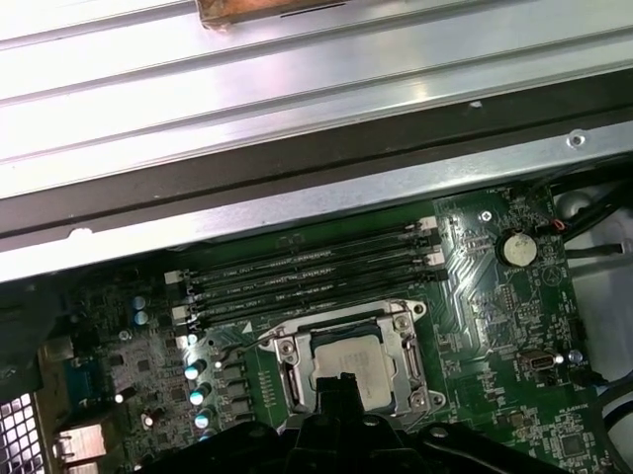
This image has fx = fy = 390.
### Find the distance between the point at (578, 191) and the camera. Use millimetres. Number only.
254

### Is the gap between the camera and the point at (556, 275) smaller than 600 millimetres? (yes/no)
Yes.

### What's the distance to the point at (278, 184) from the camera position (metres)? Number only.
0.088

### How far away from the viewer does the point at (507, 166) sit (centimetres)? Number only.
8.8

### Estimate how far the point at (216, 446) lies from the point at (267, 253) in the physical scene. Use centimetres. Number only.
14.4

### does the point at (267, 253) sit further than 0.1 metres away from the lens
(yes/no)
Yes.

